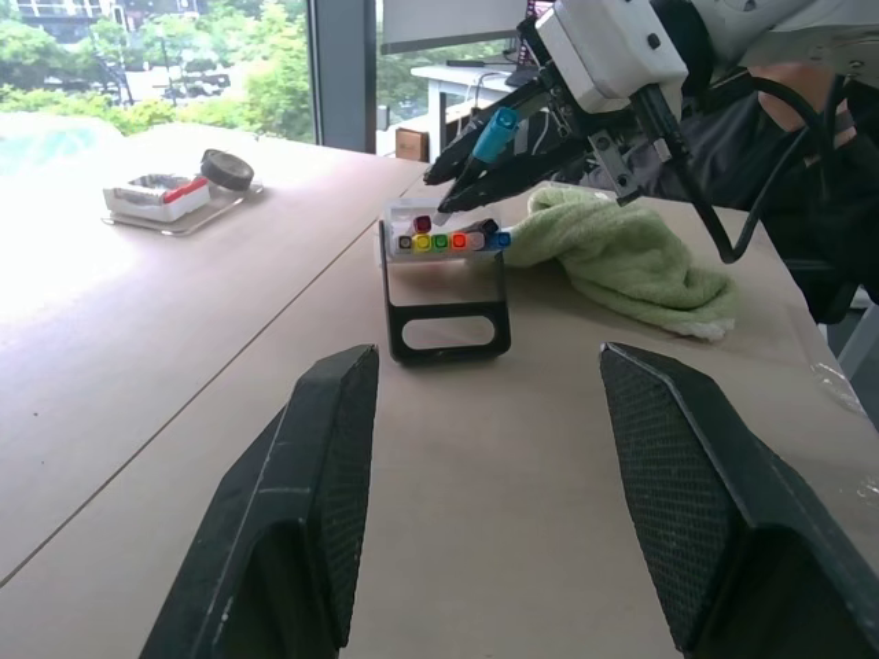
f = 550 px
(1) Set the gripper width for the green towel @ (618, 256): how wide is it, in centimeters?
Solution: 7.7
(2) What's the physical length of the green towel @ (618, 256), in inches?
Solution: 6.4
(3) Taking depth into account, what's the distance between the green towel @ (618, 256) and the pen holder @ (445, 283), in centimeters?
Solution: 12.8
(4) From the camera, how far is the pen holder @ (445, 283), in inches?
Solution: 16.2
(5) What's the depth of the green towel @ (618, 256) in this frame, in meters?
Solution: 0.396
